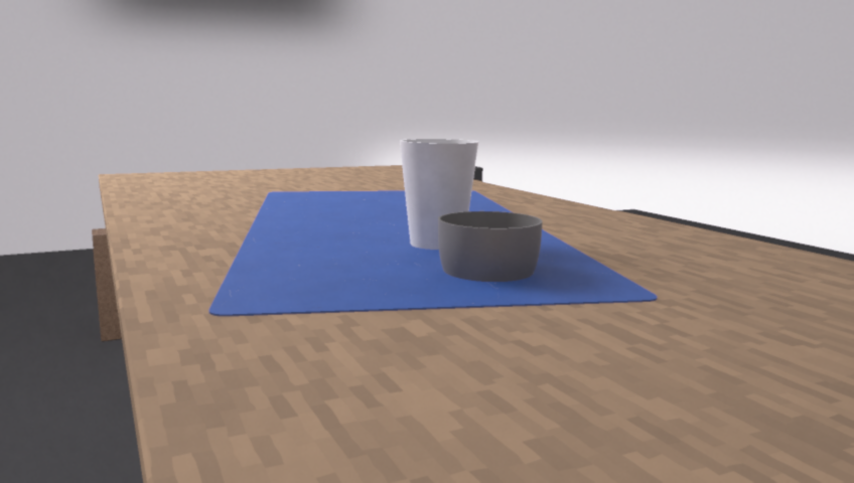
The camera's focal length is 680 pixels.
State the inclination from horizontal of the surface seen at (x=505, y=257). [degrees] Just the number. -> 84
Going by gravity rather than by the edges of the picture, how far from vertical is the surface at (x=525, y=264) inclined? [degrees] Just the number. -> 10
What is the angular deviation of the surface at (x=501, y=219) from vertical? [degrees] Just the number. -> 1
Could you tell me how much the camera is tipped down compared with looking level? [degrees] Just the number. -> 12
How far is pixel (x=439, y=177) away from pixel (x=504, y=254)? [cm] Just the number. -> 14.6
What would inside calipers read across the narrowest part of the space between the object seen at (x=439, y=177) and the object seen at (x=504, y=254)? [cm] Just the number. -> 4.3
